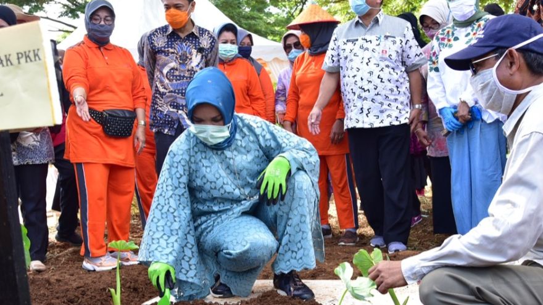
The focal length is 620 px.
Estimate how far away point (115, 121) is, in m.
4.168
